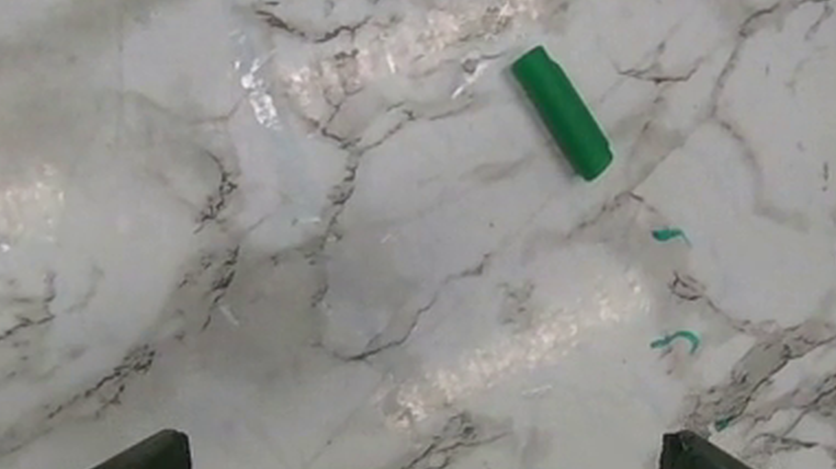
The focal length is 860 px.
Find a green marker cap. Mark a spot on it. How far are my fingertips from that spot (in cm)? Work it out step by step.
Where the fingertips would meet: pixel (425, 449), depth ≈ 14.9 cm
Green marker cap: pixel (580, 139), depth ≈ 26.0 cm
Forward = object depth - fingertip depth = 26.0 - 14.9 = 11.1 cm
Right of the fingertips ≈ 4.2 cm
Down from the fingertips ≈ -8.0 cm
Total distance = √(forward² + right² + down²) = √(11.1² + 4.2² + (-8.0)²) = 14.3 cm
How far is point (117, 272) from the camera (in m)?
0.226
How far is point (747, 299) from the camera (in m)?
0.297
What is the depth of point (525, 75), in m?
0.255
